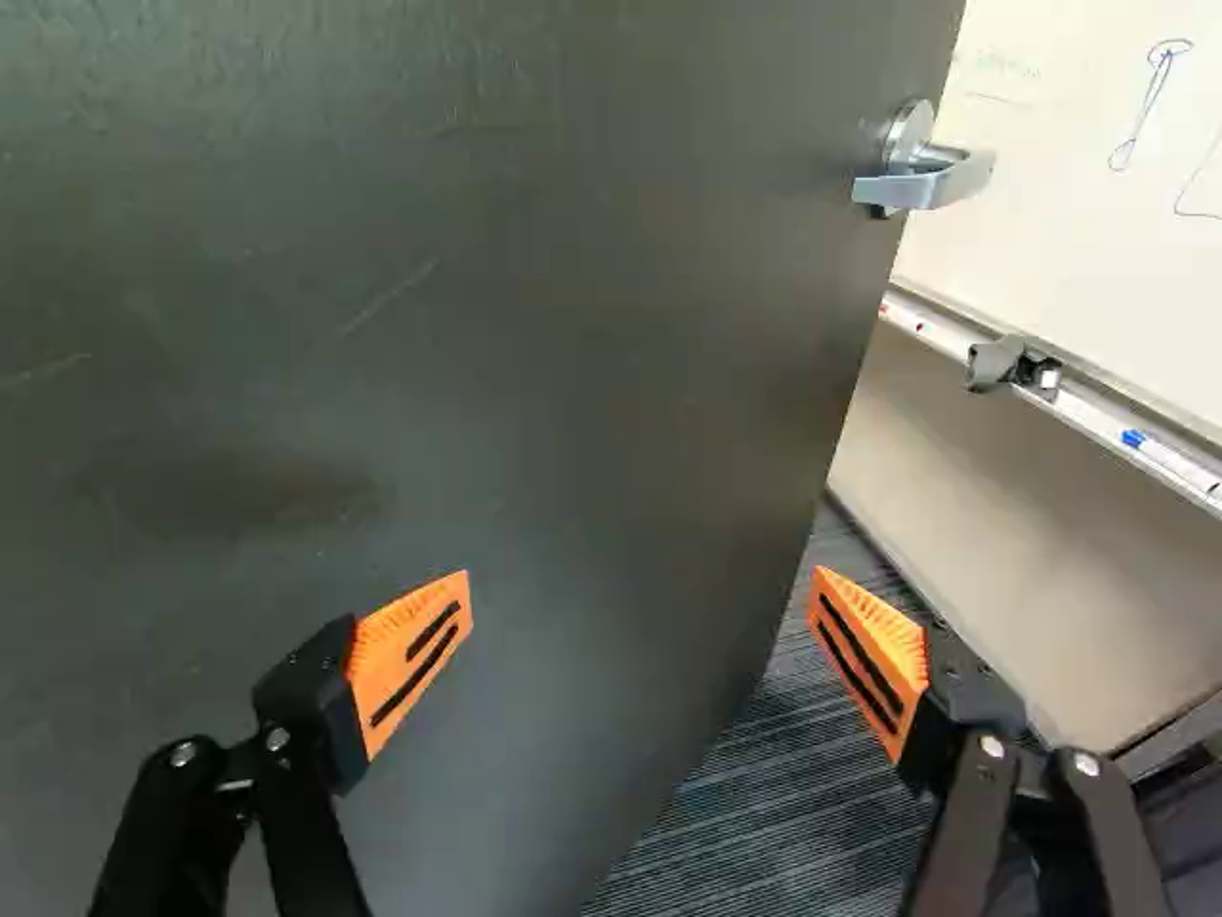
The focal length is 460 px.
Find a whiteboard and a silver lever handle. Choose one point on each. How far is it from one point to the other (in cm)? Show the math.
Whiteboard: at (1089, 249), depth ≈ 63.7 cm
Silver lever handle: at (927, 176), depth ≈ 29.5 cm
Difference in the image plane ≈ 48.3 cm
Depth difference = 63.7 - 29.5 = 34.2 cm
Straight-line distance = √(difference in the image plane² + depth difference²) = √(48.3² + 34.2²) = 59.2 cm
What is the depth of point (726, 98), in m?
0.21
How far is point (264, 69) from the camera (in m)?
0.10
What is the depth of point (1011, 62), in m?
0.68
